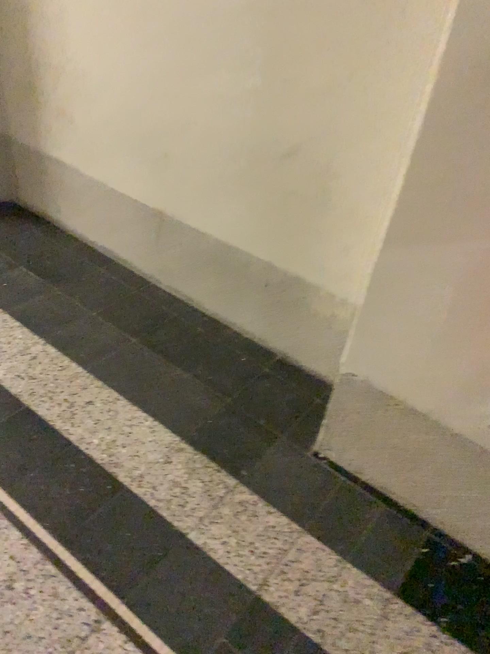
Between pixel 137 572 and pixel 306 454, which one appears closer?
pixel 137 572

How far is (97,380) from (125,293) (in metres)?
0.46

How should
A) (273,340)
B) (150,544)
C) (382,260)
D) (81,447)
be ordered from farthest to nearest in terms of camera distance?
1. (273,340)
2. (81,447)
3. (150,544)
4. (382,260)

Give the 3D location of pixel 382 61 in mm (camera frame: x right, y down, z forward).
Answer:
(312, -581, 1220)

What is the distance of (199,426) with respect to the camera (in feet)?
5.05

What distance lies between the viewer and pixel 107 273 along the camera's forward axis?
209cm

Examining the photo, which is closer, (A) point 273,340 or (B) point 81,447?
(B) point 81,447

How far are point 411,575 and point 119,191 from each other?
1533mm

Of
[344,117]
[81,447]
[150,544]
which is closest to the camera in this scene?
[150,544]

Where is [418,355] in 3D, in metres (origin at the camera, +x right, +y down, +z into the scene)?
(0.38, 0.08, 1.18)

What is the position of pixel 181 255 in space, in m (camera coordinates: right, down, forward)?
(-0.22, -0.23, 1.91)

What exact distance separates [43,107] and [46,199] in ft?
1.28

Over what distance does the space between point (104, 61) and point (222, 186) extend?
58 centimetres

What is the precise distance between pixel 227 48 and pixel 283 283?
677 millimetres

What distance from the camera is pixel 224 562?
4.03 feet

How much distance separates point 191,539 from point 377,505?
19.3 inches

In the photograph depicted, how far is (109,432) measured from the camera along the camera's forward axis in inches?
58.4

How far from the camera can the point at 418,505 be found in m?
1.38

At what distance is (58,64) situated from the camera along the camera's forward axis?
1903 mm

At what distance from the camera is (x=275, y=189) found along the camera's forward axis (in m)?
1.56

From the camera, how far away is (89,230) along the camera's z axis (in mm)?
2193

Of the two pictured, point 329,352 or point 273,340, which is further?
point 273,340

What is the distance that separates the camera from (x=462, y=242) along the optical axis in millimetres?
1023
